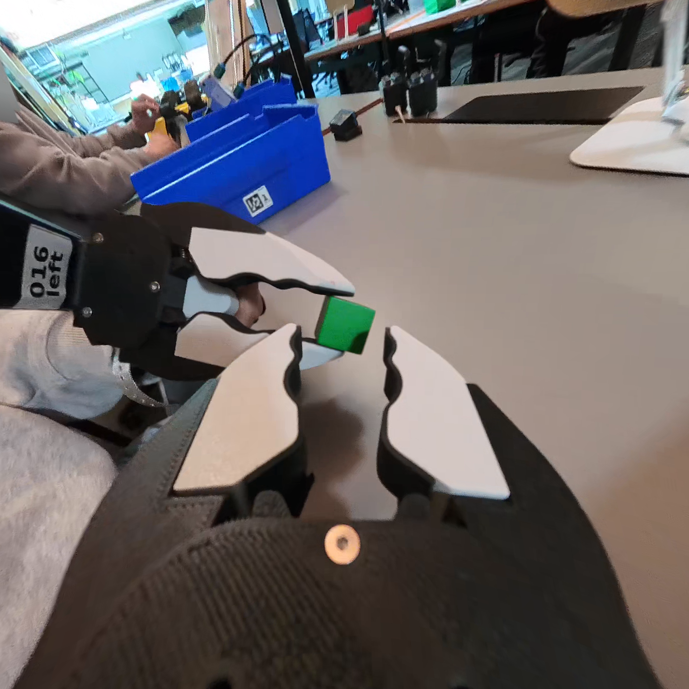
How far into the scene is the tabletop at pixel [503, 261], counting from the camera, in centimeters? 25.8
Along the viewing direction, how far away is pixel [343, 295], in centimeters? 15.8
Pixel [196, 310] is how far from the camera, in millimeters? 173
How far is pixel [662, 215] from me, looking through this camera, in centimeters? 23.7
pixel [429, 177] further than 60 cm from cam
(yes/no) no
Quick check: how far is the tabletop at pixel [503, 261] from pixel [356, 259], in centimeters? 14.6
